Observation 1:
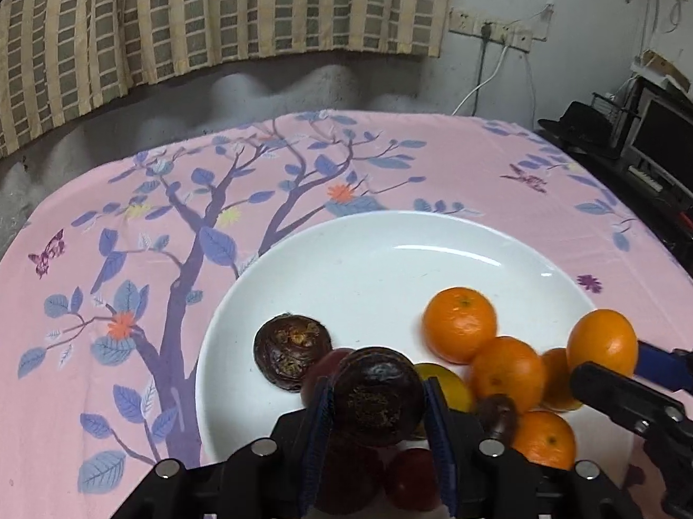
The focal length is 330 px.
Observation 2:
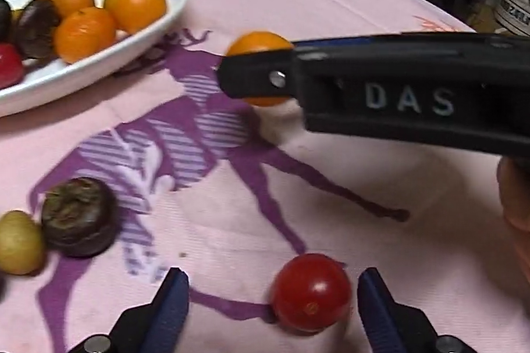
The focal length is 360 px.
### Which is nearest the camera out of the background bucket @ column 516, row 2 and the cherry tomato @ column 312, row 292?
The cherry tomato.

